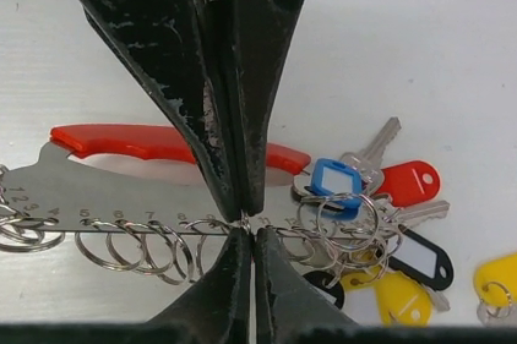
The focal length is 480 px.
Input: The red-tagged key located at 412,181 is the goal: which vertical direction on screen gets the yellow tag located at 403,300 there? Return JSON.
Output: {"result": "up"}
Input: To line the gripper up with the blue-tagged key located at 332,175 along the image's horizontal axis, should it move left or right? Return JSON.
Output: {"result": "right"}
Input: Does the yellow tag need moving right or left to be centred horizontally in the frame? Return JSON.
Output: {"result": "left"}
Input: Right or left: which way would the red-tagged key located at 412,181 need to move to be horizontally centred in the frame? Return JSON.
Output: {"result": "left"}
Input: In the photo, does the red plastic handle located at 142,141 lie right or left of the blue-tagged key located at 332,175? Return JSON.
Output: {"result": "left"}
Input: vertically in the picture, does the blue-tagged key located at 332,175 go down or up to reach the yellow tag? Return JSON.
Output: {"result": "down"}
